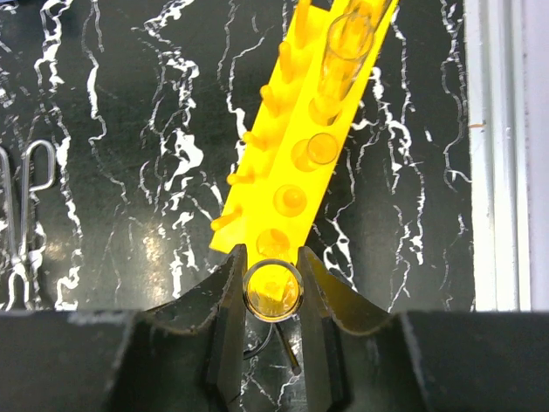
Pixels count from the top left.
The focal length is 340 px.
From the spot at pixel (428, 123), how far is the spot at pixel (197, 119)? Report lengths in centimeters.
21.2 cm
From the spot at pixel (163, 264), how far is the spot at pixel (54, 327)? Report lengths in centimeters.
31.1 cm
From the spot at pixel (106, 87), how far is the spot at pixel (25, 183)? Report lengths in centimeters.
12.3 cm
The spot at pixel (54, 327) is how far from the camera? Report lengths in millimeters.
34 mm
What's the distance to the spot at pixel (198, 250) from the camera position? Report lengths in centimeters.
32.7 cm
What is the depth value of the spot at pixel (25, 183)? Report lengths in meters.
0.333 m
